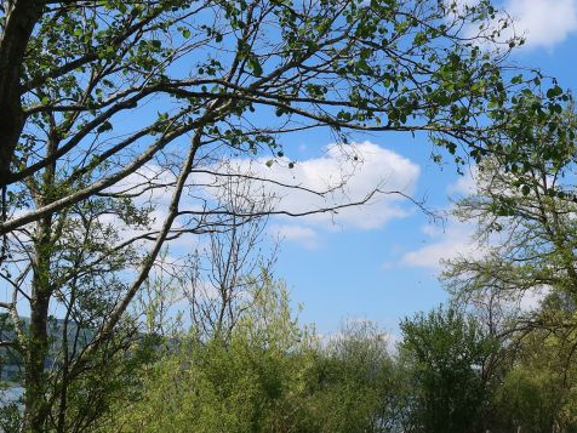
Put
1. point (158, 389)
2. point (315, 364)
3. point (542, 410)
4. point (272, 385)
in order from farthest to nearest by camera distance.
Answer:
1. point (542, 410)
2. point (315, 364)
3. point (272, 385)
4. point (158, 389)

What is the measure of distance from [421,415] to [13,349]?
2587cm

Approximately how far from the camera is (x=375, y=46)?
5.08 meters

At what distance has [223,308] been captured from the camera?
95.7 ft

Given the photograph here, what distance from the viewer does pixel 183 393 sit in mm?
10965

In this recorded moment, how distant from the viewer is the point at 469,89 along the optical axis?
4.88 meters

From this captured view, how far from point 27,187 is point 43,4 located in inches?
130

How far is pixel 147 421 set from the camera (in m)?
8.97

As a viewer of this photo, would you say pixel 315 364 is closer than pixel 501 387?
Yes

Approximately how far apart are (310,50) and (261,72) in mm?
437

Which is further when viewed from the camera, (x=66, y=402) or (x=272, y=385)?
(x=272, y=385)

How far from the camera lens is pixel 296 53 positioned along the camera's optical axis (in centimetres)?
518

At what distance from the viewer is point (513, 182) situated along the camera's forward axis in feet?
17.5

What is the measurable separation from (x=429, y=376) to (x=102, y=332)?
25.4 metres

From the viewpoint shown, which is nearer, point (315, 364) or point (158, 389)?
point (158, 389)

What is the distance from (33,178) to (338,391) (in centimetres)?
1766

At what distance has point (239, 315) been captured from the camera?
18.5 meters

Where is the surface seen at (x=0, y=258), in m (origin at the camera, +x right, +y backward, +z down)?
(-2.05, -5.65, 0.30)

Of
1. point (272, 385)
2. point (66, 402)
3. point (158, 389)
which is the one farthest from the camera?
point (272, 385)

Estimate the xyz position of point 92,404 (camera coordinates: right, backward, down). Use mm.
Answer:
(-1419, -5720, 1372)

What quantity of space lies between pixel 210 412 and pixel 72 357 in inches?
233

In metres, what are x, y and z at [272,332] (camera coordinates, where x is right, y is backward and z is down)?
(-0.35, -17.74, 2.68)

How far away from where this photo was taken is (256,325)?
17483 millimetres
